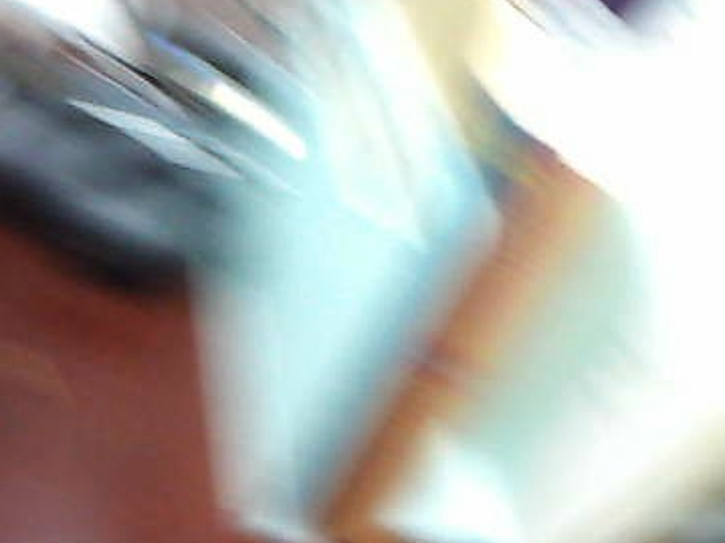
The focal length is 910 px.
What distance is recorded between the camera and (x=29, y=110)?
1.737 feet

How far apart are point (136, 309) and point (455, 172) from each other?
0.231m

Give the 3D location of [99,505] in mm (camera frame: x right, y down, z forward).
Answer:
(-106, 95, 385)

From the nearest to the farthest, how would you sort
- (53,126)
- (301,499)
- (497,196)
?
(497,196), (301,499), (53,126)

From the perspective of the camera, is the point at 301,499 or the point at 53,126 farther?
the point at 53,126

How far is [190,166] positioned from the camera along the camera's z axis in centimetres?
53.7

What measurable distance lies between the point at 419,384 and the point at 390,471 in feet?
0.171

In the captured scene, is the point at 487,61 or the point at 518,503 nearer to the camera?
the point at 487,61

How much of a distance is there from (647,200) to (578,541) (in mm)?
161

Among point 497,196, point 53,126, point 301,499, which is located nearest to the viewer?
point 497,196

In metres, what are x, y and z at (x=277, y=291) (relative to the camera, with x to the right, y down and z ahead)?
(-0.042, 0.010, 0.467)

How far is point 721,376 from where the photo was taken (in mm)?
356

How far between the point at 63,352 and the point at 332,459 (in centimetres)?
14.7

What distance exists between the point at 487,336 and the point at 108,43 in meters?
0.426

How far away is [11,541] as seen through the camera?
1.179ft

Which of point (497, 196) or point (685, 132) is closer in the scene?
point (497, 196)

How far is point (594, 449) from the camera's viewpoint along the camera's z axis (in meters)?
0.409

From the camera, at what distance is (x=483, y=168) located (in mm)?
315

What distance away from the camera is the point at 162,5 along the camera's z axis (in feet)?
2.454

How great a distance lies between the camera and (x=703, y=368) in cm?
36.4

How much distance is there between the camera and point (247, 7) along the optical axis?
2.621 feet

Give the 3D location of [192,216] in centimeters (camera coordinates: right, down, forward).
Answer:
(-8.9, -2.9, 49.8)

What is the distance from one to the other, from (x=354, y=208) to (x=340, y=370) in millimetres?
70
